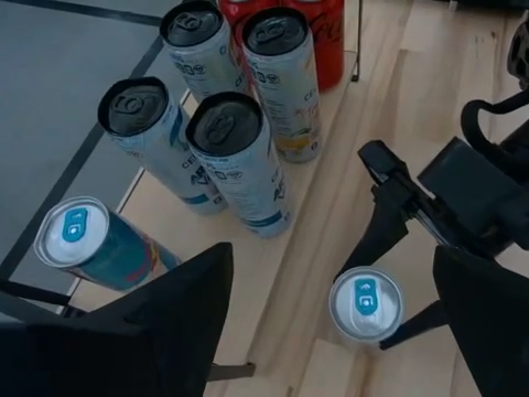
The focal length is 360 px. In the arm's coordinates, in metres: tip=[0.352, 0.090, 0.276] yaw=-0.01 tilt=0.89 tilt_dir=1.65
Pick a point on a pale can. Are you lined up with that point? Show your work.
Pale can: at (194, 28)
Going straight down, the gripper lands at: (351, 343)
Error right in the image ~ -0.115 m
Error up in the image ~ 0.234 m
Image right, in the arm's axes = (cos(yaw), sin(yaw)) = (cos(-0.01), sin(-0.01)) = (1.000, -0.010)
Image up, in the arm's axes = (-sin(yaw), cos(yaw)) = (0.010, 1.000)
Move = error right * image right + error up * image up = -0.115 * (1.000, -0.010) + 0.234 * (0.010, 1.000) = (-0.113, 0.235) m
Goal = tip + move = (0.352, 0.090) + (-0.113, 0.235) = (0.239, 0.325) m
Length of the move = sqrt((-0.113)**2 + 0.235**2) = 0.261 m
Lined up (within 0.02 m)? 0.261 >= 0.02, so no
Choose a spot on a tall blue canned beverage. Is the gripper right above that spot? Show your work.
Tall blue canned beverage: at (140, 116)
Going straight down, the gripper lands at: (351, 343)
Error right in the image ~ -0.142 m
Error up in the image ~ 0.144 m
Image right, in the arm's axes = (cos(yaw), sin(yaw)) = (cos(-0.01), sin(-0.01)) = (1.000, -0.010)
Image up, in the arm's axes = (-sin(yaw), cos(yaw)) = (0.010, 1.000)
Move = error right * image right + error up * image up = -0.142 * (1.000, -0.010) + 0.144 * (0.010, 1.000) = (-0.141, 0.145) m
Goal = tip + move = (0.352, 0.090) + (-0.141, 0.145) = (0.211, 0.235) m
Length of the move = sqrt((-0.141)**2 + 0.145**2) = 0.202 m
Lined up (within 0.02 m)? 0.202 >= 0.02, so no
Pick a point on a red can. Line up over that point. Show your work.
Red can: at (324, 47)
Going straight down, the gripper lands at: (351, 343)
Error right in the image ~ -0.013 m
Error up in the image ~ 0.300 m
Image right, in the arm's axes = (cos(yaw), sin(yaw)) = (cos(-0.01), sin(-0.01)) = (1.000, -0.010)
Image up, in the arm's axes = (-sin(yaw), cos(yaw)) = (0.010, 1.000)
Move = error right * image right + error up * image up = -0.013 * (1.000, -0.010) + 0.300 * (0.010, 1.000) = (-0.010, 0.300) m
Goal = tip + move = (0.352, 0.090) + (-0.010, 0.300) = (0.342, 0.390) m
Length of the move = sqrt((-0.010)**2 + 0.300**2) = 0.300 m
Lined up before the move (within 0.02 m)? 0.300 >= 0.02, so no
